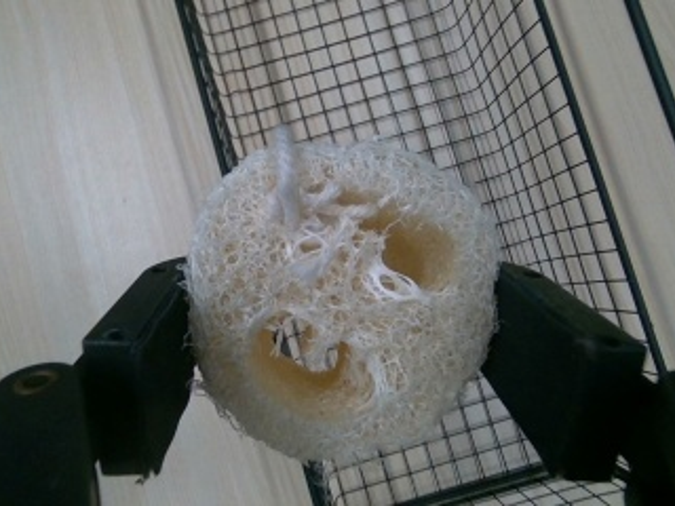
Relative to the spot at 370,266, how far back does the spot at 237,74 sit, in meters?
0.194m.
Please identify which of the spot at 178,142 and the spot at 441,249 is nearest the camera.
Pretty sure it's the spot at 441,249.
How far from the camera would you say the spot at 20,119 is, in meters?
The depth is 0.254m.
